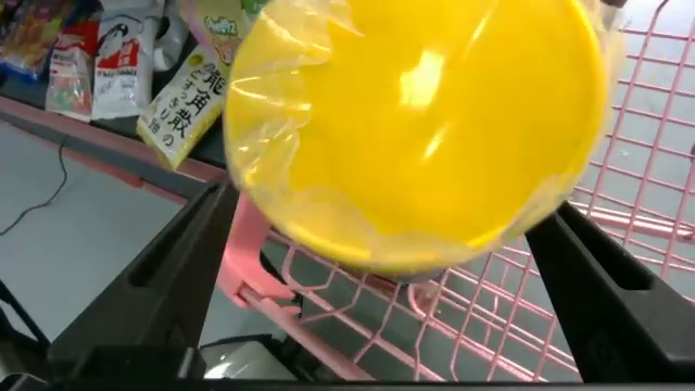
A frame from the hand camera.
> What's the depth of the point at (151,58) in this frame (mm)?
546 mm
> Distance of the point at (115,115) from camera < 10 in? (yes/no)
no
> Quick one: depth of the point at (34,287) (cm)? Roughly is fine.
124 cm
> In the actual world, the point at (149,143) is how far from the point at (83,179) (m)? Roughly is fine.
1.02 m
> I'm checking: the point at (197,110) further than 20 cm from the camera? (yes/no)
yes
